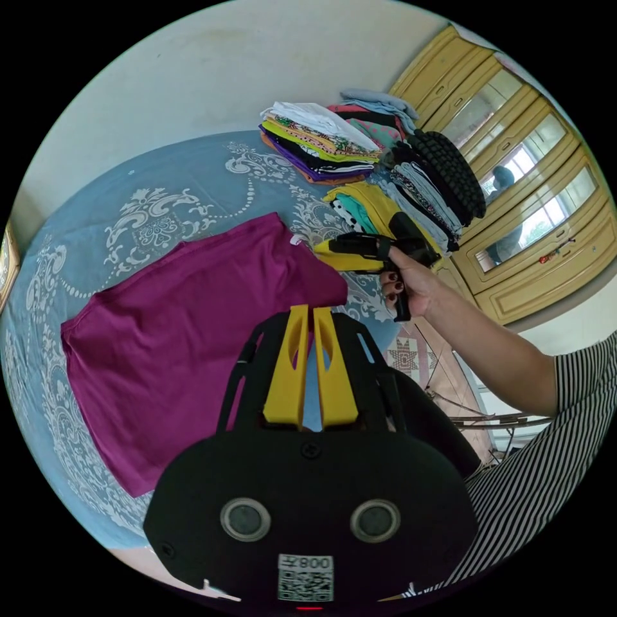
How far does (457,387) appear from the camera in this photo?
6.412ft

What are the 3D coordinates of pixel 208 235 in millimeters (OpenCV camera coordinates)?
(-360, -280, 540)

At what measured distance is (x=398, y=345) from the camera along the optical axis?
5.920 feet

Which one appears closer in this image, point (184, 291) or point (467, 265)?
point (184, 291)

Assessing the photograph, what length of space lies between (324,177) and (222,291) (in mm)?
814

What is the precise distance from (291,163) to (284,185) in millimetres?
285

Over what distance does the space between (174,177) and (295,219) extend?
66.4cm

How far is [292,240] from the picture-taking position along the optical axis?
622 millimetres

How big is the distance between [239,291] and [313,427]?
0.441m

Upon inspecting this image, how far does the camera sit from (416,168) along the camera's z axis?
84.3 cm

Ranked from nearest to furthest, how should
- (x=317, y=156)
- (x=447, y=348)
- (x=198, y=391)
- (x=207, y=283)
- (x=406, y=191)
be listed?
1. (x=198, y=391)
2. (x=207, y=283)
3. (x=317, y=156)
4. (x=406, y=191)
5. (x=447, y=348)

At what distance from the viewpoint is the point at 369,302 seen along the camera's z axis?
0.655 m

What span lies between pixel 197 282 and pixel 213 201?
400mm

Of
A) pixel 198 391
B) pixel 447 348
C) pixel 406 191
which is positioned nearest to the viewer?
pixel 198 391

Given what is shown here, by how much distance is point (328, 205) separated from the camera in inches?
31.39

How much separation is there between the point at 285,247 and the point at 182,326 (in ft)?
1.345

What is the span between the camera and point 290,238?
0.624 meters

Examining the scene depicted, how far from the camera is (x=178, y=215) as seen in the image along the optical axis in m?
0.521

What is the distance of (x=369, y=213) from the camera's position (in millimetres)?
710

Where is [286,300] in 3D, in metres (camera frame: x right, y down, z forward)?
(-0.073, -0.045, 0.538)

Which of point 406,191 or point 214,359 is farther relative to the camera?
point 406,191

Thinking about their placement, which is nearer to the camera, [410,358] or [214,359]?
[214,359]

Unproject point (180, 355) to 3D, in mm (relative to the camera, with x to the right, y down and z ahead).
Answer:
(-336, 103, 390)
